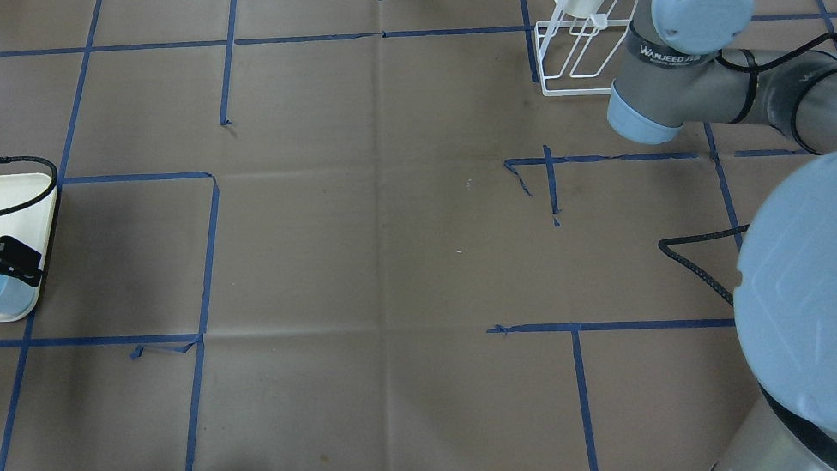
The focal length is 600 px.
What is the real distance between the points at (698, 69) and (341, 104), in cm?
51.3
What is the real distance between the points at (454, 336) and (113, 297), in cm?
46.7
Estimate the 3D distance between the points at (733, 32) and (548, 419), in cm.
48.6
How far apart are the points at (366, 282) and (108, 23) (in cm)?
63.8
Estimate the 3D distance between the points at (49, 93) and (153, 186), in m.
0.262
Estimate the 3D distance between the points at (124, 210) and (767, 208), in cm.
80.5
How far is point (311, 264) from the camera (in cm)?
83.1
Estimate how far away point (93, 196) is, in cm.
89.5
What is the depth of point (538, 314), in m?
0.788
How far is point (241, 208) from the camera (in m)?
0.869
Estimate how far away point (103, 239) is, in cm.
86.4
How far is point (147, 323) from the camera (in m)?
0.806
